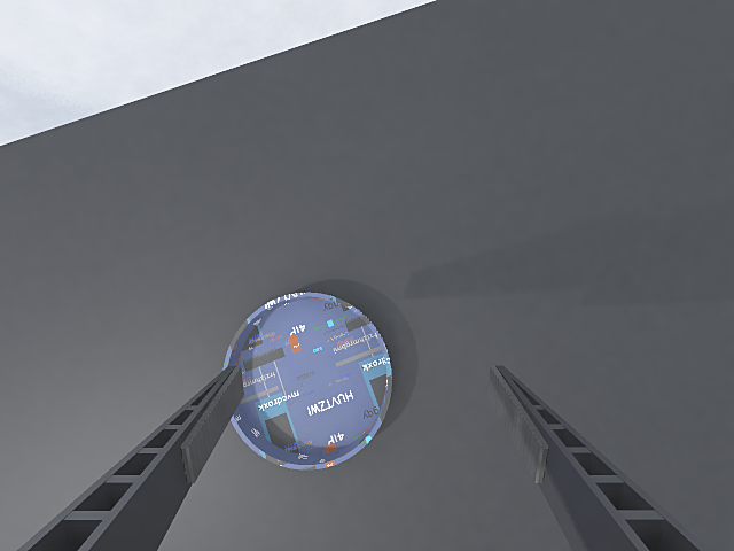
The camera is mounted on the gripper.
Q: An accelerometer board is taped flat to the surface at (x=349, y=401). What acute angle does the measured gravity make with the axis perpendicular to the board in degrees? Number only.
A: 0
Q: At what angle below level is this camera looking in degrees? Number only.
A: 82
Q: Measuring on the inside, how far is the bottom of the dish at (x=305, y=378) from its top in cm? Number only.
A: 1.1
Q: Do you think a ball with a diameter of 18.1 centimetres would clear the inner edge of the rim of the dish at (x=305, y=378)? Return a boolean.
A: false
